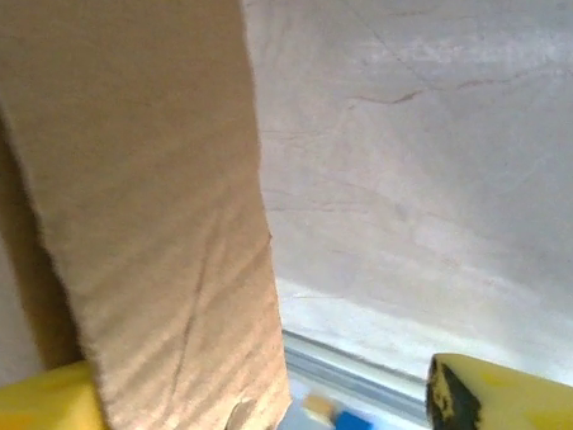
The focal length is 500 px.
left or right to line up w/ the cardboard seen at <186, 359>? Left.
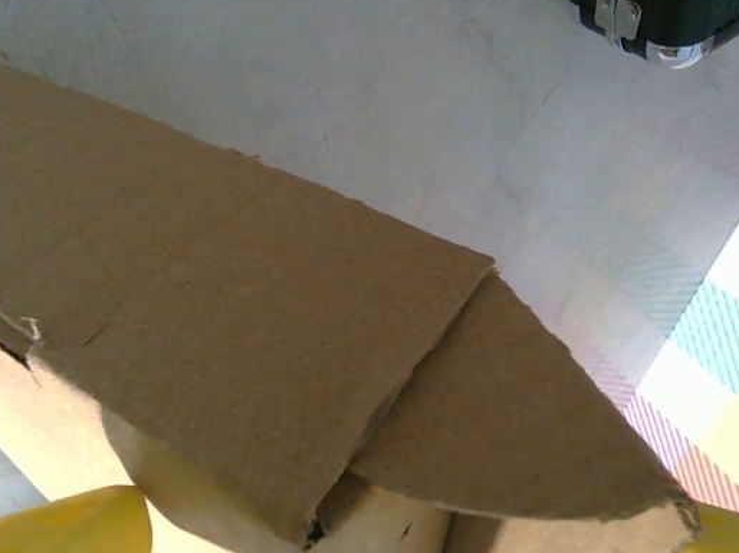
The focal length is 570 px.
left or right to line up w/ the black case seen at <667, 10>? Right.
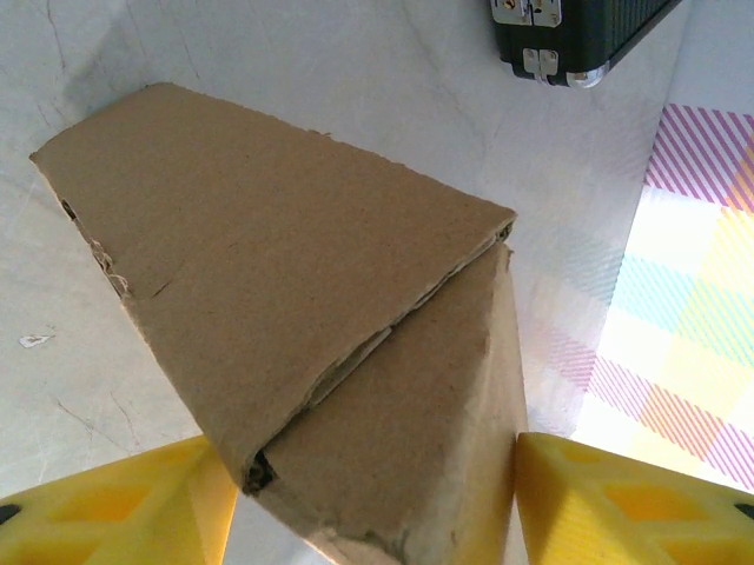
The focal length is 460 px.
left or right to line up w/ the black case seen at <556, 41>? Right.
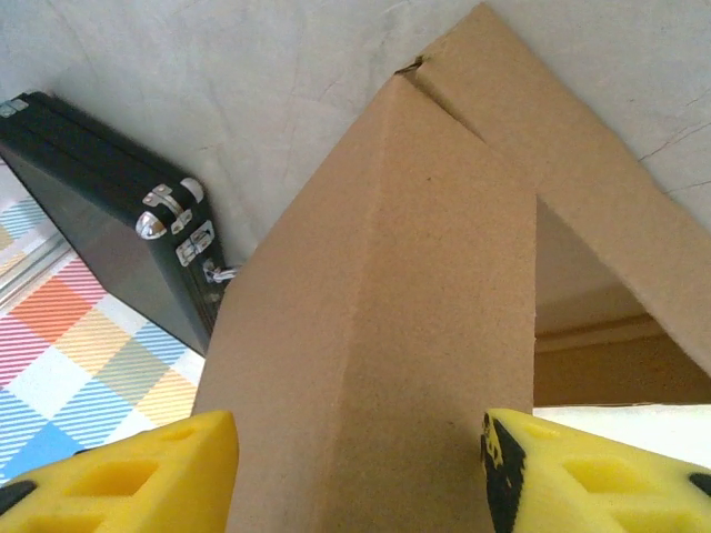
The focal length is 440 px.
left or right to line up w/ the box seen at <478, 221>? Right.
